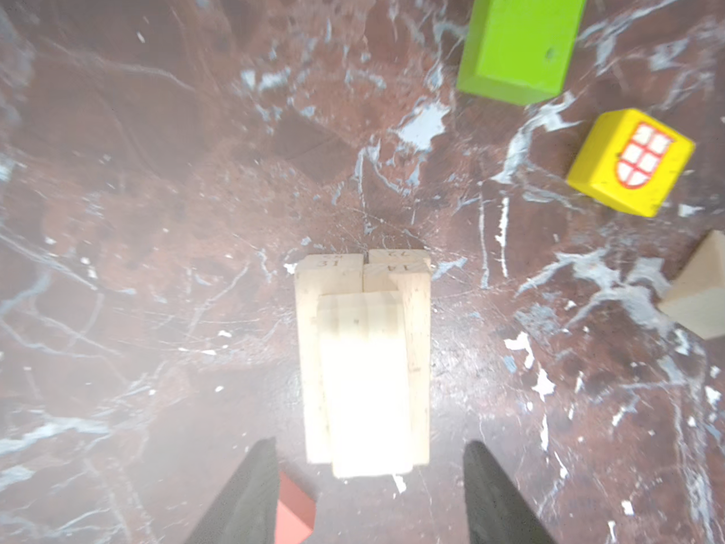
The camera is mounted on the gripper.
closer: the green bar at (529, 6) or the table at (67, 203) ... the green bar
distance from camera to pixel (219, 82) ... 0.149 m
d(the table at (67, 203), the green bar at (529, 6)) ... 0.189 m
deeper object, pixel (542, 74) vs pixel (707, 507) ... pixel (707, 507)
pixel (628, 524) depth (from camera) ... 0.202 m
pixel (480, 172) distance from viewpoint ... 0.157 m
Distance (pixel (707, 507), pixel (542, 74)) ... 0.224 m
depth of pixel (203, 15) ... 0.143 m
